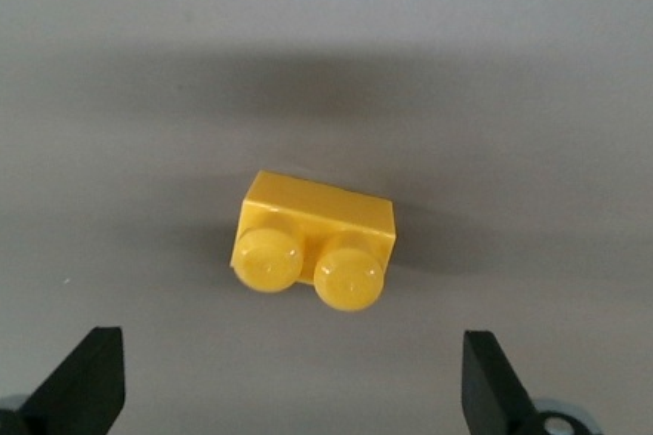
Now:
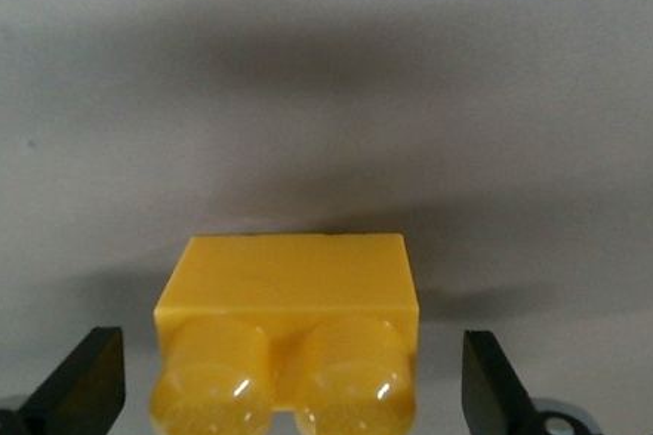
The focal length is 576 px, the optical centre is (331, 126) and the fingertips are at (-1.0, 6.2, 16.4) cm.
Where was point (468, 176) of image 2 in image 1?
[442, 171]
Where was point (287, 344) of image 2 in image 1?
[314, 239]
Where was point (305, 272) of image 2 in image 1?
[330, 204]
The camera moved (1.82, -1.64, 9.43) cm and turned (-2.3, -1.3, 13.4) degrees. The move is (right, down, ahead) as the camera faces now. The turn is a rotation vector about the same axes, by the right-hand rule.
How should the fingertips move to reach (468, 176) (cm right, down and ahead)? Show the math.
Match in image 1: (442, 171)
Lens distortion: small
Corrected for the turn = (442, 171) rotated by (2.3, 1.3, -13.4) degrees = (460, 120)
Shift in y = 120 - 176 = -56 px
Pixels from centre = 120 - 126 = -6 px
Depth = (focal length × move down - pixels from centre × move ahead) / shift = (576 × (-1.64) - (-6) × 9.43) / (-56) = (-944.64 - (-56.58)) / (-56) = -888.06 / (-56) = 15.9 cm
Right of the camera = (x - centre x) × depth / focal length = (468 - 331) × 15.9 / 576 = 3.8 cm
Down from the camera = (y - centre y) × depth / focal length = (176 - 126) × 15.9 / 576 = 1.4 cm
Offset = (right, down, depth) - fingertips = (3.8, 1.4, 15.9) - (-1.0, 6.2, 16.4) = (4.8, -4.8, -0.5) cm
Between the fingers? no
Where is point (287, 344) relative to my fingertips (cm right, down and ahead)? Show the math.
Match in image 1: (314, 239)
Lens distortion: small
Corrected for the turn = (314, 239) rotated by (2.3, 1.3, -13.4) degrees = (351, 215)
Shift in y = 215 - 344 = -129 px
Pixels from centre = 215 - 126 = 89 px
Depth = (focal length × move down - pixels from centre × move ahead) / shift = (576 × (-1.64) - 89 × 9.43) / (-129) = (-944.64 - 839.27) / (-129) = -1783.91 / (-129) = 13.8 cm
Right of the camera = (x - centre x) × depth / focal length = (287 - 331) × 13.8 / 576 = -1.1 cm
Down from the camera = (y - centre y) × depth / focal length = (344 - 126) × 13.8 / 576 = 5.2 cm
Offset = (right, down, depth) - fingertips = (-1.1, 5.2, 13.8) - (-1.0, 6.2, 16.4) = (-0.1, -1.0, -2.6) cm
Between the fingers? maybe
